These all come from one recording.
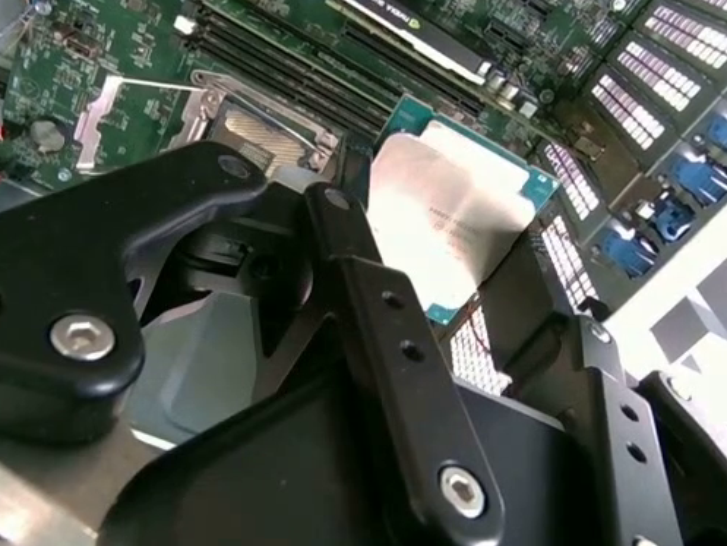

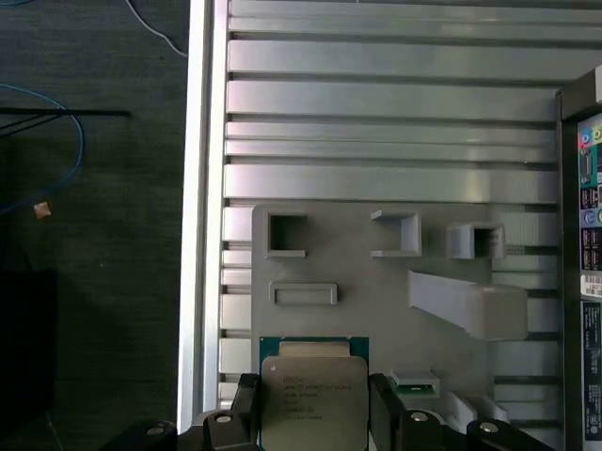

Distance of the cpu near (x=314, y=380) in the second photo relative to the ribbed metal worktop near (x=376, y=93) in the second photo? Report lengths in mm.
~285 mm

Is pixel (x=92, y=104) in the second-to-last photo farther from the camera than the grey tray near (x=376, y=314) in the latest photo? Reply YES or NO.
NO

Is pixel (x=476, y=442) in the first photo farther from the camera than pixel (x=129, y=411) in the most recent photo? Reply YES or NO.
NO

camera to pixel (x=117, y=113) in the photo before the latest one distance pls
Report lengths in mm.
~344 mm

